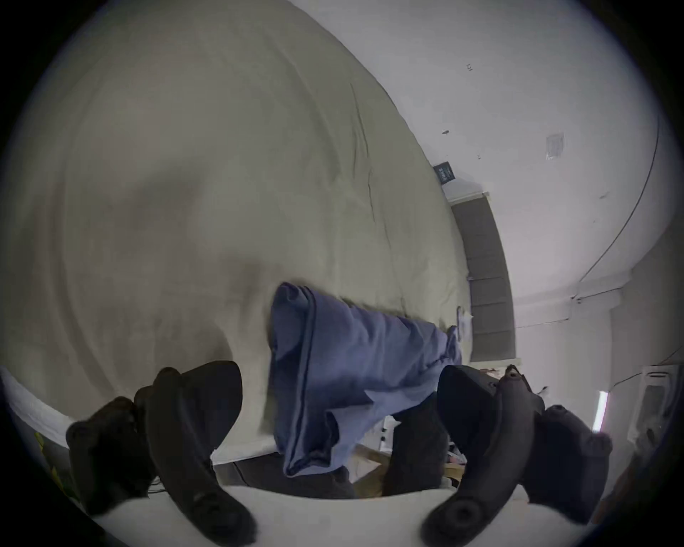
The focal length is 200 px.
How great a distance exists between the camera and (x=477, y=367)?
2.949ft

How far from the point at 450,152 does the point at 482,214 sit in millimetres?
481

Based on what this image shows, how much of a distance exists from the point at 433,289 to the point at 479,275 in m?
0.800

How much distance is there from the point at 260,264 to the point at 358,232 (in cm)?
13.8

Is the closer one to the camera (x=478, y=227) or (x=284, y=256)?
(x=284, y=256)

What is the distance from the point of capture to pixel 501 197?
118.5 cm

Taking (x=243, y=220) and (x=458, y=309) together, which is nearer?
(x=243, y=220)

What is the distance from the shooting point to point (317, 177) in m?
0.199

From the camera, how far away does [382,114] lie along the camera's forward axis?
0.482 m

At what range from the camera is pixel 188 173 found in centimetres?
9.8

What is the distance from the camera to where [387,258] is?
29.7cm

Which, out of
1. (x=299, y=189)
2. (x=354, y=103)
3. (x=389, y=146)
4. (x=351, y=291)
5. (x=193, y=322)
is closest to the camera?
(x=193, y=322)

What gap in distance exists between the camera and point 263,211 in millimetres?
143

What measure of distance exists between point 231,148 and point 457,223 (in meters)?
1.453

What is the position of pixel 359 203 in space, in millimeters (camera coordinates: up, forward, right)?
(94, 257, 22)

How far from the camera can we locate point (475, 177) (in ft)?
3.655

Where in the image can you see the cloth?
(332,378)

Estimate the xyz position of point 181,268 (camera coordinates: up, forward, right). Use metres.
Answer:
(0.003, 0.093, -0.093)
